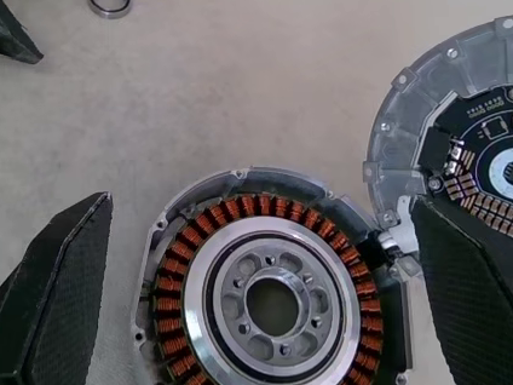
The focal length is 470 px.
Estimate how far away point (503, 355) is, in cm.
6.8
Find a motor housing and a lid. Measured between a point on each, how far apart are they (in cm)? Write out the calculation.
Motor housing: pixel (270, 304), depth ≈ 14.1 cm
Lid: pixel (507, 165), depth ≈ 13.0 cm
Difference in the image plane ≈ 7.7 cm
Depth difference = 14.1 − 13.0 = 1.1 cm
Straight-line distance = √(difference in the image plane² + depth difference²) = √(7.7² + 1.1²) = 7.8 cm
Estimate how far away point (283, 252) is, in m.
0.15
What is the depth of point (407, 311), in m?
0.14
